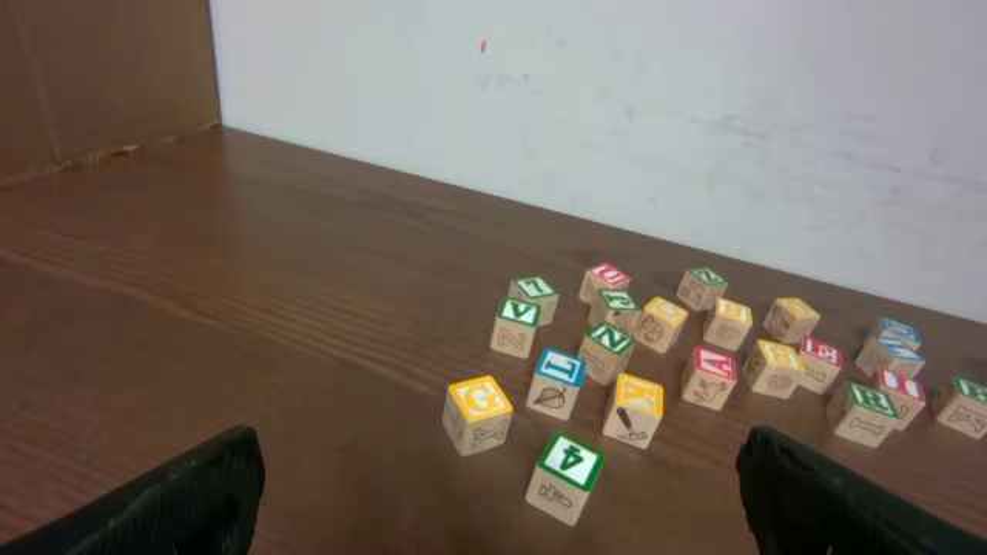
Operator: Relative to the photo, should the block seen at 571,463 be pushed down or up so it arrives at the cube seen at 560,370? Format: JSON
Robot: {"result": "up"}
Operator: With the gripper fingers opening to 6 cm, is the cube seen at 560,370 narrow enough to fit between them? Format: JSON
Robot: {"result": true}
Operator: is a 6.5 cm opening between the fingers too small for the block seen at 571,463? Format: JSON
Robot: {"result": false}
